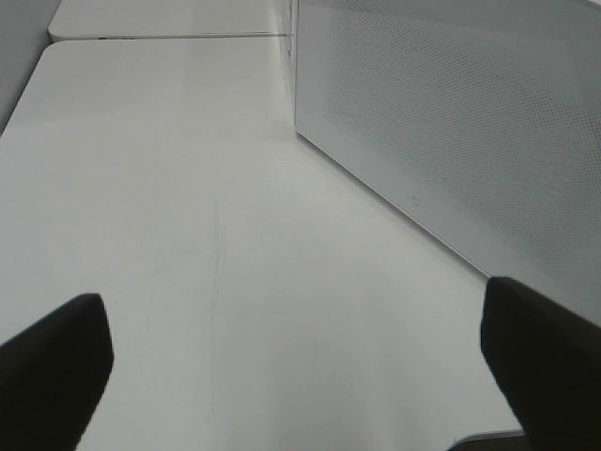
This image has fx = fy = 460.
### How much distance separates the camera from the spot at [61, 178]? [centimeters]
50.5 centimeters.

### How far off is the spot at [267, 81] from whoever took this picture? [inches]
24.9 inches.

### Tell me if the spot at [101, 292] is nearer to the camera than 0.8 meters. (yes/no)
Yes.

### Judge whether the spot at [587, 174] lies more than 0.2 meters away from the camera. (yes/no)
Yes.

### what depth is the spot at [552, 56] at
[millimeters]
285 millimeters.

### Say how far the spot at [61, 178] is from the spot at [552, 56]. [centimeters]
47.0 centimeters.

